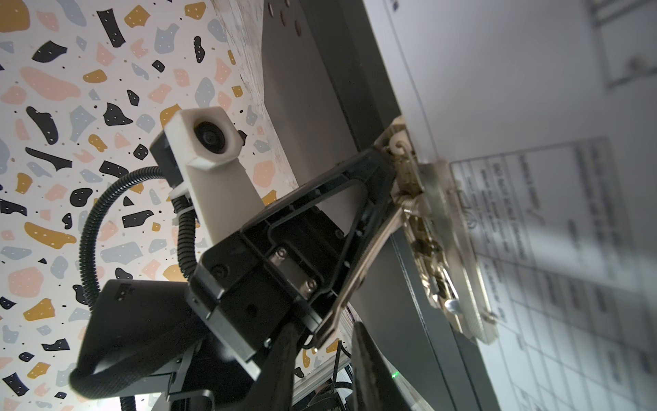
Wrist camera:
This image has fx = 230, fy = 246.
[INFO] camera-to-point at <66, 115> distance (cm): 41.2
[INFO] the point at <366, 340> range from camera (cm): 8.0
[INFO] front-most of the point at <439, 207>, the point at <185, 293>: point at <439, 207>
[INFO] the point at <438, 264> distance from viewpoint (cm): 9.5
